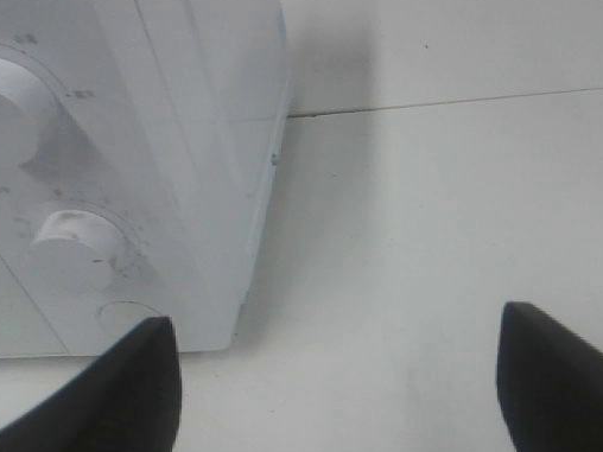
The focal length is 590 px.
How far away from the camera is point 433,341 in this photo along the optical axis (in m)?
0.339

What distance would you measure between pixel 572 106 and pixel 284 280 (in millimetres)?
294

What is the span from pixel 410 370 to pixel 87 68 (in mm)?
223

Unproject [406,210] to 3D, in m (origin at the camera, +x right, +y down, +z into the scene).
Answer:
(0.075, -0.011, 0.419)

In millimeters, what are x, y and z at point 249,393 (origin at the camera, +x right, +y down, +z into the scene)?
(-28, 90, 328)

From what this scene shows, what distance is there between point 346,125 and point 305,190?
0.089m

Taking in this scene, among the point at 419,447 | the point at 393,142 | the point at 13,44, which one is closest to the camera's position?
the point at 13,44

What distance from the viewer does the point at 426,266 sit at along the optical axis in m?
0.380

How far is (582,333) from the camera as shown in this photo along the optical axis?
1.089ft

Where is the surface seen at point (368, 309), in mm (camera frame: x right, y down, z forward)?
(41, 50, 360)

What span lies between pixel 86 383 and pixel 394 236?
1.085ft

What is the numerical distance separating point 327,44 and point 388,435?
1.395 feet

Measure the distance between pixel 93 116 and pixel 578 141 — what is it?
0.373 meters

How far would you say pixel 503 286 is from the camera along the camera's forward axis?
14.25 inches

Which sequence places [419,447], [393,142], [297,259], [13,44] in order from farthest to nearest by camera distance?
[393,142] > [297,259] > [419,447] > [13,44]

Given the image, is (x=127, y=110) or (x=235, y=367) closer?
(x=127, y=110)

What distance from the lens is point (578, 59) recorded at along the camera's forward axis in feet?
1.773

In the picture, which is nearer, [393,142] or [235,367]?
[235,367]

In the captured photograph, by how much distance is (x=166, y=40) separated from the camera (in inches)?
9.78

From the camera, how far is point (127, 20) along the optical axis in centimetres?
21.4

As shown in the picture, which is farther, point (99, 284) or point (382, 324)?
point (382, 324)

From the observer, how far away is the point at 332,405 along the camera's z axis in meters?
0.317

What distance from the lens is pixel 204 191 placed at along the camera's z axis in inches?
11.79
